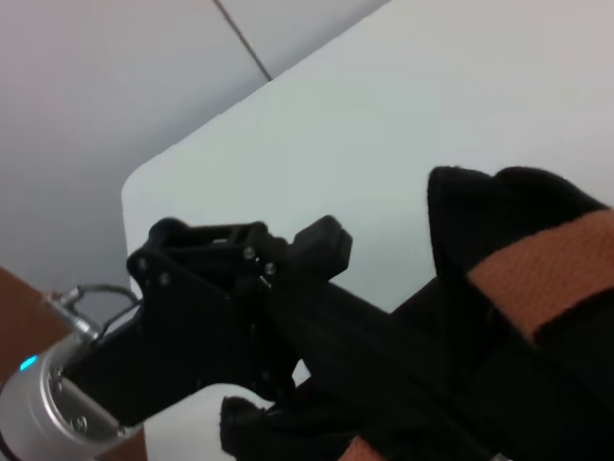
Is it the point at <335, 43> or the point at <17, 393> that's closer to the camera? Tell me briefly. That's the point at <17, 393>.
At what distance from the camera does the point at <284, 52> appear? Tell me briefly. 24.3 inches from the camera.
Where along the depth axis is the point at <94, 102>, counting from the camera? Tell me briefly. Close to 24.0 inches.
